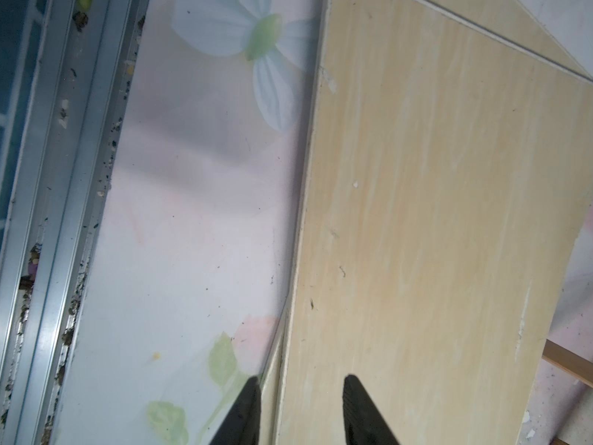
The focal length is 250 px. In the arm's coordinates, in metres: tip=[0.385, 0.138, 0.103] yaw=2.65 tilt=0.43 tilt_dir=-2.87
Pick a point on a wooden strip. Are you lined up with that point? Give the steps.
Wooden strip: pixel (563, 360)
Where the gripper would land: (262, 289)
Error right in the image ~ 0.325 m
Error up in the image ~ -0.106 m
Image right, in the arm's axes = (cos(yaw), sin(yaw)) = (cos(2.65), sin(2.65)) = (-0.882, 0.472)
Image up, in the arm's axes = (-sin(yaw), cos(yaw)) = (-0.472, -0.882)
Move = error right * image right + error up * image up = 0.325 * (-0.882, 0.472) + (-0.106) * (-0.472, -0.882) = (-0.237, 0.247) m
Goal = tip + move = (0.385, 0.138) + (-0.237, 0.247) = (0.148, 0.385) m
Length of the move = sqrt((-0.237)**2 + 0.247**2) = 0.342 m
Lined up (within 0.02 m)? 0.342 >= 0.02, so no
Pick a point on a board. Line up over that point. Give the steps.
Board: pixel (464, 139)
Where the gripper would land: (262, 289)
Error right in the image ~ 0.170 m
Error up in the image ~ 0.105 m
Image right, in the arm's axes = (cos(yaw), sin(yaw)) = (cos(2.65), sin(2.65)) = (-0.882, 0.472)
Image up, in the arm's axes = (-sin(yaw), cos(yaw)) = (-0.472, -0.882)
Move = error right * image right + error up * image up = 0.170 * (-0.882, 0.472) + 0.105 * (-0.472, -0.882) = (-0.200, -0.012) m
Goal = tip + move = (0.385, 0.138) + (-0.200, -0.012) = (0.185, 0.126) m
Length of the move = sqrt((-0.200)**2 + (-0.012)**2) = 0.200 m
Already lined up (within 0.02 m)? 0.200 >= 0.02, so no
